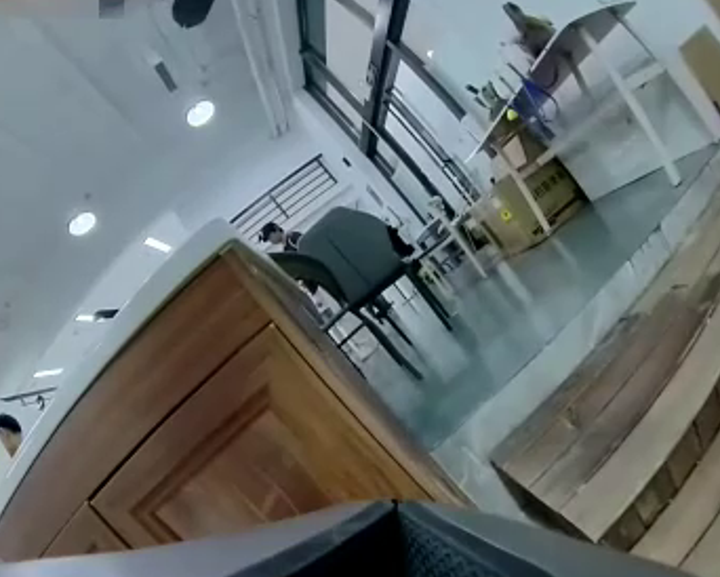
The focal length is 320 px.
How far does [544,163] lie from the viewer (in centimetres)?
184.6

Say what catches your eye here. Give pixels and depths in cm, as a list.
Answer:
- cabinet [241, 434]: 25.3 cm

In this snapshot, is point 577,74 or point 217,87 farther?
point 217,87

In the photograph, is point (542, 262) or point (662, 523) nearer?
point (662, 523)

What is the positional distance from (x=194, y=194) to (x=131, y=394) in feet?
20.978

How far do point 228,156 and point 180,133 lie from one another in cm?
95.5

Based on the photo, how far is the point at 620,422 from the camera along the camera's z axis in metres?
0.418

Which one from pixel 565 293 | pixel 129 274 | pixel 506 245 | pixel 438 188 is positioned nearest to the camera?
pixel 565 293

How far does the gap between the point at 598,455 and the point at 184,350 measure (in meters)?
0.606

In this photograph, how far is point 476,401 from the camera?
2.296ft

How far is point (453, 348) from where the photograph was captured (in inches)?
48.92

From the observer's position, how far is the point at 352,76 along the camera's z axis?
4319 millimetres

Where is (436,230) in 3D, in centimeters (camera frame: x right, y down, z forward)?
(109.5, -85.9, 458.0)

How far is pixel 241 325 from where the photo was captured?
0.264 m

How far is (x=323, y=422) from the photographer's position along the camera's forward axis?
0.253m

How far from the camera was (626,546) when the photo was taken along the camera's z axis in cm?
27.6

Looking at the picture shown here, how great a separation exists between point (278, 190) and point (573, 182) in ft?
16.249

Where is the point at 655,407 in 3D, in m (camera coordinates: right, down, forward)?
(0.503, 0.183, 0.381)
